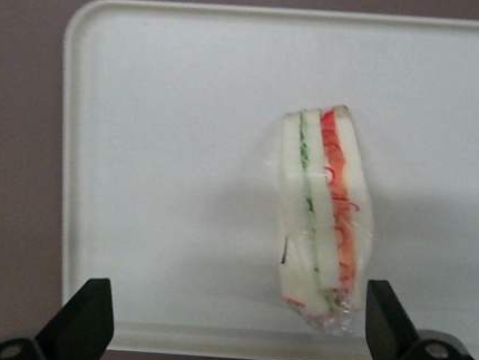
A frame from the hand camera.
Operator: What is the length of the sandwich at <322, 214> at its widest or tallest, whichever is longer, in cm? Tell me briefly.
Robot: Measured along its longest side, the sandwich at <322, 214> is about 14.9 centimeters.
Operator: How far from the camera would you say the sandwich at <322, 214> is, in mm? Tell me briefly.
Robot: In camera coordinates, the sandwich at <322, 214> has a depth of 277 millimeters.
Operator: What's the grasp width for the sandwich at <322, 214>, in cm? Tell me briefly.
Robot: From the image, the width of the sandwich at <322, 214> is estimated at 6.2 centimeters.
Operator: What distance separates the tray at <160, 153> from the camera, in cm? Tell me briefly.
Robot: The camera is separated from the tray at <160, 153> by 32.7 centimeters.
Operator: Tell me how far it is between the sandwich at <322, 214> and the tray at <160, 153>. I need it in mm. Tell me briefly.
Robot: The sandwich at <322, 214> and the tray at <160, 153> are 132 millimeters apart.
